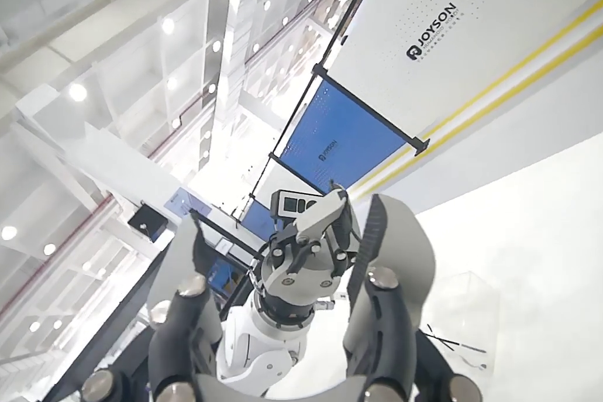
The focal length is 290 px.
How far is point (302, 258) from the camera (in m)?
0.233
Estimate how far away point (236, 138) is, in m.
5.447
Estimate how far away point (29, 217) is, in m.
3.106
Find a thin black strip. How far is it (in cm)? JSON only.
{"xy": [319, 70], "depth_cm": 206.7}
